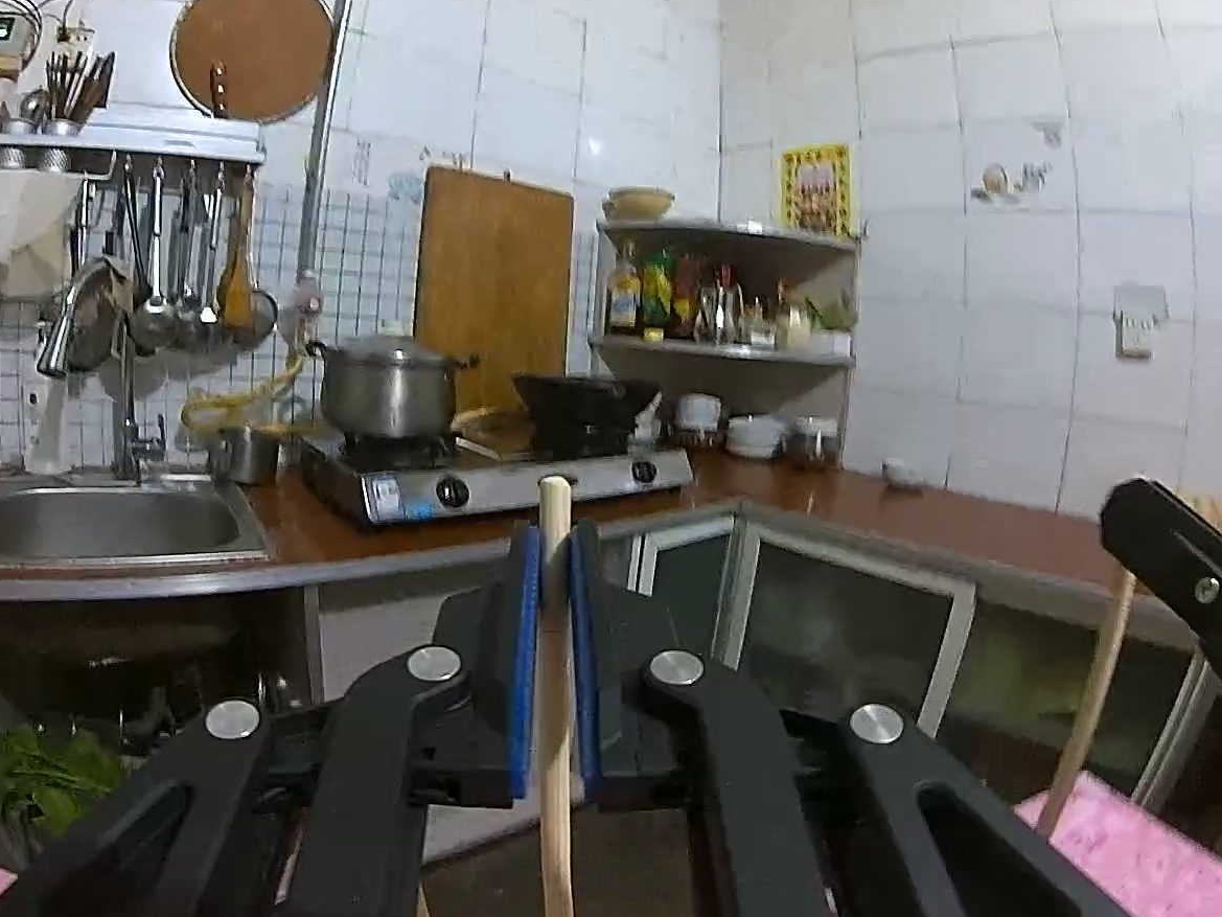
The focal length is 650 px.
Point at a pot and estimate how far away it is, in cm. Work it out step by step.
Location: (387, 384)
Edge pixels: (392, 336), (392, 438)
Apparent size = 438 - 336 = 102 px
True size ≈ 17.2 cm
Distance = focal length * true size / apparent size = 650 * 17.2 / 102 = 109.6 cm
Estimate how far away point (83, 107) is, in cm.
91.1
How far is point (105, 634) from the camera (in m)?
0.67
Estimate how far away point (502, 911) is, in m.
0.90
